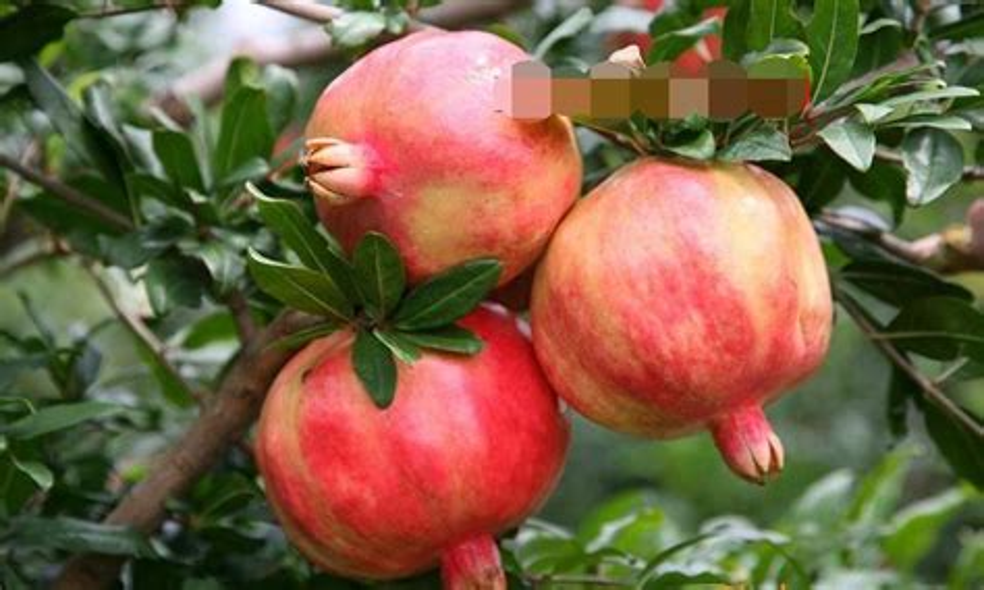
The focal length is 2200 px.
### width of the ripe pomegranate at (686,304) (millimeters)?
91 mm

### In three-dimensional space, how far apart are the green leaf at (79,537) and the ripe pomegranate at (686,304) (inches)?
9.2 in

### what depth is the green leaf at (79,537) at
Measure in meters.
0.748 m

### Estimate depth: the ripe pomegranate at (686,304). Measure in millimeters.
653 mm

